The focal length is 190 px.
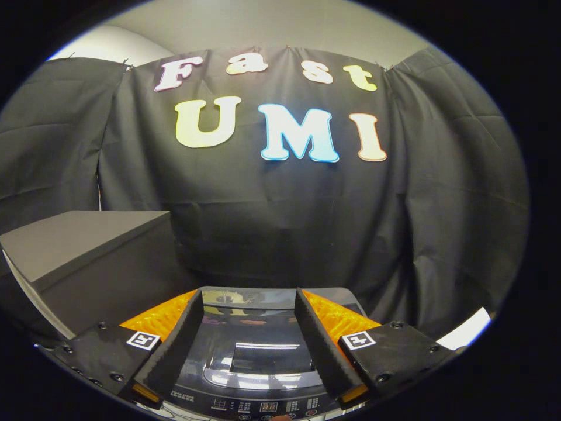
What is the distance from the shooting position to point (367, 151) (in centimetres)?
81.0

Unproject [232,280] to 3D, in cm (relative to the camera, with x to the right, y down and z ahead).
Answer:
(-22.9, 39.7, 85.7)

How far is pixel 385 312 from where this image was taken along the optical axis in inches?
33.00

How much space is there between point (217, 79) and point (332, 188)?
35.28 inches

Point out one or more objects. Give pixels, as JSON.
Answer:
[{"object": "washing machine", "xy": [254, 356]}]

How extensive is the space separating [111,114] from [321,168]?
1.191 meters

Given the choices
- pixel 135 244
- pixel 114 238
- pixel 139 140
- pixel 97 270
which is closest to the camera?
pixel 97 270

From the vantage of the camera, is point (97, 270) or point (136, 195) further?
point (136, 195)

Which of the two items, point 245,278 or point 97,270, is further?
point 245,278

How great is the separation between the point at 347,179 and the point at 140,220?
80.5 centimetres

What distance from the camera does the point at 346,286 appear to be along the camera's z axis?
0.911 meters

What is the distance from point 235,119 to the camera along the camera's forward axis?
0.781 meters

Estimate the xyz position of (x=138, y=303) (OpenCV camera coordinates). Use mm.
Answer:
(-220, 169, 205)

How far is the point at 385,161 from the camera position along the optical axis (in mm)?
822

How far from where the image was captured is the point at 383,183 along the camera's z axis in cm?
82.6

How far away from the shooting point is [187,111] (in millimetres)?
748

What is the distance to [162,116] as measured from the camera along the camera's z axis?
717 millimetres

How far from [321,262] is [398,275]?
50.8cm
